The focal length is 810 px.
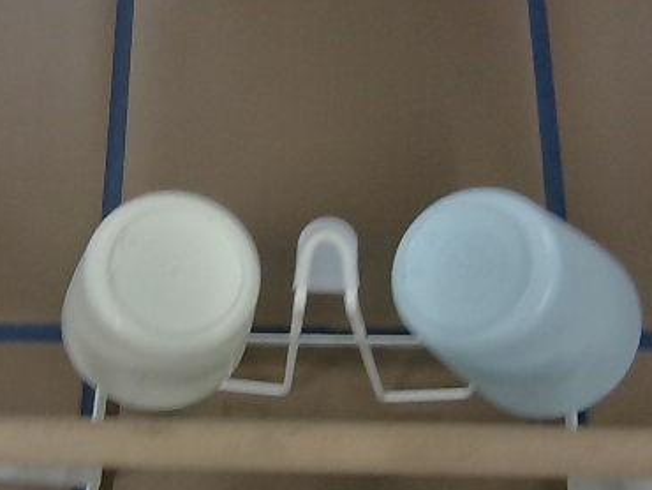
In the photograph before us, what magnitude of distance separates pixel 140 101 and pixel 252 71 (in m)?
0.06

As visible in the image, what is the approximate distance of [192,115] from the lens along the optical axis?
0.44 meters

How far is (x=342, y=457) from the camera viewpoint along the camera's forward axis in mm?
258

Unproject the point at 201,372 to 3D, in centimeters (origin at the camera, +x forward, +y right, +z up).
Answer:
(29.4, -4.5, -4.6)

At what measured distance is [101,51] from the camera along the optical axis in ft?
1.49

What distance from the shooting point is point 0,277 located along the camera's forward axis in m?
0.42

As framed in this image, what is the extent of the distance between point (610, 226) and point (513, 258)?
16.2 centimetres

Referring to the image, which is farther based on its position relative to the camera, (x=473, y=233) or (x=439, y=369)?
(x=439, y=369)

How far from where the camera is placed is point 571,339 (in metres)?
0.28

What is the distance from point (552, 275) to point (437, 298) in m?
0.04

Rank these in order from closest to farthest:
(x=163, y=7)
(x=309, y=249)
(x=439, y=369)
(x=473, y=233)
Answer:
(x=473, y=233), (x=309, y=249), (x=439, y=369), (x=163, y=7)

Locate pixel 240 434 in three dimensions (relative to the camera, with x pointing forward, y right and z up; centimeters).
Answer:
(25.6, -2.7, -6.0)

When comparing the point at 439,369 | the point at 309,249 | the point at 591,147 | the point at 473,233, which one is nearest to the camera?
the point at 473,233

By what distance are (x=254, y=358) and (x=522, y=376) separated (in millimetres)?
157

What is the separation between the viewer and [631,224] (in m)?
0.42

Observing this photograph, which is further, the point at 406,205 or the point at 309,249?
the point at 406,205

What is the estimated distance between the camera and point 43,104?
0.45 metres

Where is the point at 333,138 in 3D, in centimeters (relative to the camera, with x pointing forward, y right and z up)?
(43.6, 0.4, 5.7)

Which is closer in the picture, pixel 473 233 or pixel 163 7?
pixel 473 233

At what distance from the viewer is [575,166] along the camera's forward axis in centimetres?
42.8

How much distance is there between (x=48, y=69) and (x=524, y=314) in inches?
12.09

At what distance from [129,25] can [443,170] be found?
194 mm

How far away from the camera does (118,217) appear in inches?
11.17
